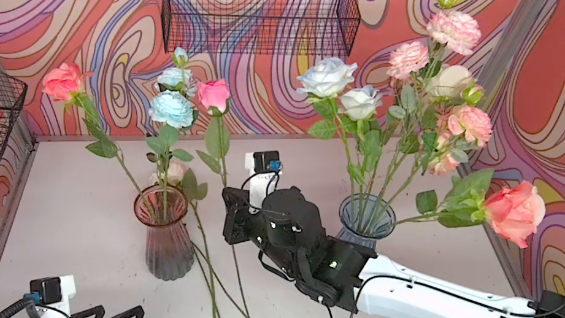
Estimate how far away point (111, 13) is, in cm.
100.0
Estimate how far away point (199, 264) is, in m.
0.966
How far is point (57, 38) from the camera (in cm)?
104.5
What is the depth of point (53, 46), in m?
1.058
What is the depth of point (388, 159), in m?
0.798
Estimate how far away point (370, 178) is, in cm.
81.4
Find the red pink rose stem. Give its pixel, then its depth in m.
(62, 82), 0.735 m
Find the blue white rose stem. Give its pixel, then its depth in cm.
(357, 106), 74.4 cm
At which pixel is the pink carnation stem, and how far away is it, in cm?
(418, 62), 69.9 cm
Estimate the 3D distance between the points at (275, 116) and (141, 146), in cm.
53.4
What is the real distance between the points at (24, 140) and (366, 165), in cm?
91.4
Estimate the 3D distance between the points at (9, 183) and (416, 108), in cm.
99.1
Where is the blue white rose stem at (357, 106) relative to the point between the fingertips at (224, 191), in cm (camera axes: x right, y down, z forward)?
22.0, -14.1, -2.3
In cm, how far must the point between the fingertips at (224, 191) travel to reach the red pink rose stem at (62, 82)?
32.1
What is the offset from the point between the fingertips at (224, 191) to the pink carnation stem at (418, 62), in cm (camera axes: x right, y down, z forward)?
30.0, -20.2, -6.8
